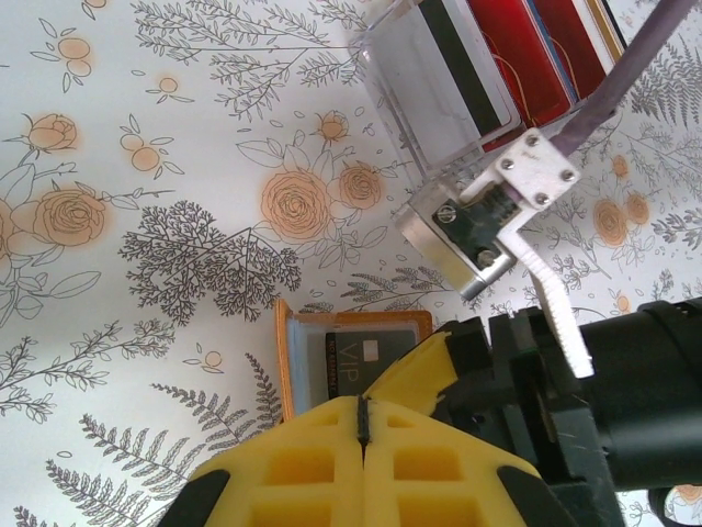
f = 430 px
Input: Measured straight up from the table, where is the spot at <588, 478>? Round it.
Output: ~13 cm.
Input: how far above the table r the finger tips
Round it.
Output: ~13 cm.
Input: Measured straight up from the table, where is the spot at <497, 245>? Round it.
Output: ~12 cm.
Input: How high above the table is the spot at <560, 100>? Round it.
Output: ~7 cm.
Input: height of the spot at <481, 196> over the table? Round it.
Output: ~12 cm.
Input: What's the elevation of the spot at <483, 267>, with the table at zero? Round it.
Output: ~11 cm.
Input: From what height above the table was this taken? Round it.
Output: ~22 cm.
